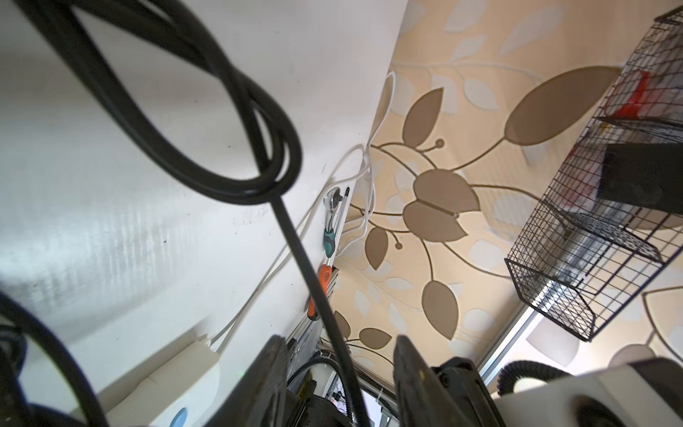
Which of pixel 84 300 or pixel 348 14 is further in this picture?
pixel 348 14

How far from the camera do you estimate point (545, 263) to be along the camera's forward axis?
427 millimetres

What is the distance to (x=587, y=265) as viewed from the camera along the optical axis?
398 mm

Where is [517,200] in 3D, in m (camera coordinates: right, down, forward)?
(0.328, -0.022, 0.441)

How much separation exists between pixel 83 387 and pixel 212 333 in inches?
4.70

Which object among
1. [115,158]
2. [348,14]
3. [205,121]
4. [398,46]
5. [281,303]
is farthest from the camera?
[398,46]

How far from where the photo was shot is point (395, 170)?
517 millimetres

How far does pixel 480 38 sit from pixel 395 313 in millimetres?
574

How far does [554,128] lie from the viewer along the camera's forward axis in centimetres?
39.1

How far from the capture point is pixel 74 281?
0.343ft

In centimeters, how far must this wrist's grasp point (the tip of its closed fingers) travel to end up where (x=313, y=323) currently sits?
52.5

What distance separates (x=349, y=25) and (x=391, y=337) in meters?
0.660

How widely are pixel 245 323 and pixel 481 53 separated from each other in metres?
0.523

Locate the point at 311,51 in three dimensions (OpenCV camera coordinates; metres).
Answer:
(-0.024, -0.124, 0.195)

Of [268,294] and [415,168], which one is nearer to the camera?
[268,294]

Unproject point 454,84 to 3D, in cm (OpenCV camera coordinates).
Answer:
(20.5, -21.7, 43.0)

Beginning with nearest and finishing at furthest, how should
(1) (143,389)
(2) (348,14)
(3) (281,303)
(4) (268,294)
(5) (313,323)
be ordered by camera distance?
(1) (143,389) → (2) (348,14) → (4) (268,294) → (3) (281,303) → (5) (313,323)

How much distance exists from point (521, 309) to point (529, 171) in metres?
0.258

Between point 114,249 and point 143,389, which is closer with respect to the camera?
point 114,249

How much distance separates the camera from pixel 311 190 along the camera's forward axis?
11.68 inches

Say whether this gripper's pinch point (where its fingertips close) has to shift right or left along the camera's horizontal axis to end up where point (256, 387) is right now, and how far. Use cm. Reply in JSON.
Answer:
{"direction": "left", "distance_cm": 2.4}

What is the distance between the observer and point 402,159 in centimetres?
50.4

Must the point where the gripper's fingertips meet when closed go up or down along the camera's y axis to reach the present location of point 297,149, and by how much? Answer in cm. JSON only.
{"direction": "up", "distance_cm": 6.8}

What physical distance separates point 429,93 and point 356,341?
0.635 meters

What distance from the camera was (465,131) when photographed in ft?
1.457

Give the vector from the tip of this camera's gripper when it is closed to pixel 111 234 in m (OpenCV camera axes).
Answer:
(-0.107, -0.041, 0.016)

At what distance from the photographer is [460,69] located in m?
0.420
